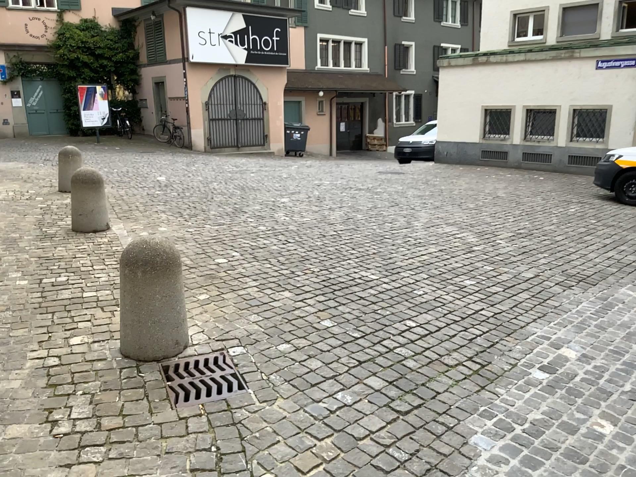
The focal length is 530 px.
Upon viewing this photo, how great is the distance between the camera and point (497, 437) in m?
2.56

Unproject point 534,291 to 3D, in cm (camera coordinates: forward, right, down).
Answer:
(477, 198, 46)

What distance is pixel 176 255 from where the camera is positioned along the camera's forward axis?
3014mm

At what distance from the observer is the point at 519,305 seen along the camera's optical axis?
14.4 feet

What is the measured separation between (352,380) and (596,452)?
123cm

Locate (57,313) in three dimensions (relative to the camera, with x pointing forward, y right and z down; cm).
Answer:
(374, -179, 52)

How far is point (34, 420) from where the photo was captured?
249 cm

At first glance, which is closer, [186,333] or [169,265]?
[169,265]

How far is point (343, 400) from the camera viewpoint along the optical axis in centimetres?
276

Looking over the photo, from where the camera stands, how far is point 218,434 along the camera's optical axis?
2.41 meters

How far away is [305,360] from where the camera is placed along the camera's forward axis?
3.17 meters

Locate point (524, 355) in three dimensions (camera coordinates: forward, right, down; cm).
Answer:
(348, 138, 76)

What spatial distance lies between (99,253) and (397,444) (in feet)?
11.8

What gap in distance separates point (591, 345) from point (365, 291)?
1.70m

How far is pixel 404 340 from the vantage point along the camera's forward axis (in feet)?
11.6

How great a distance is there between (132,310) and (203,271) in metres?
1.66

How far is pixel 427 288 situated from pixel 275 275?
1.32 metres

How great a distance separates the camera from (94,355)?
3.13 metres

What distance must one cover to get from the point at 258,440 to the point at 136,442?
53cm

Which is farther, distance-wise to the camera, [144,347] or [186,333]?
[186,333]
